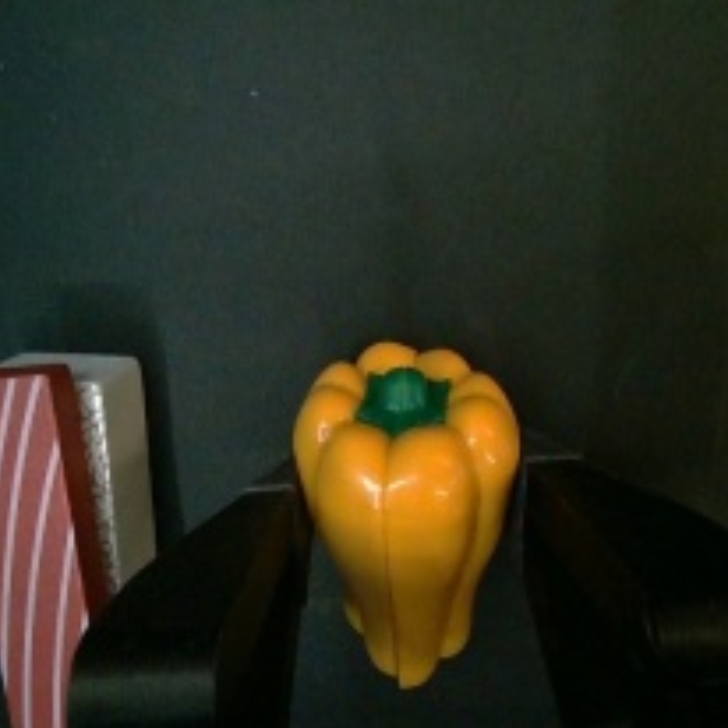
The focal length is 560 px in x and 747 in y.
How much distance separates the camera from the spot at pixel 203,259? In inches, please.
5.2 in
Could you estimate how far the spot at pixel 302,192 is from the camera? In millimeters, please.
126 mm
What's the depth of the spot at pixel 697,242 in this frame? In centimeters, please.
11.8 cm
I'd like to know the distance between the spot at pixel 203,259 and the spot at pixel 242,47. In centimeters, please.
3.6 cm
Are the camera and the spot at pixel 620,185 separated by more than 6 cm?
yep
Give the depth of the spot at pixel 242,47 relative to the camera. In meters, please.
0.121 m
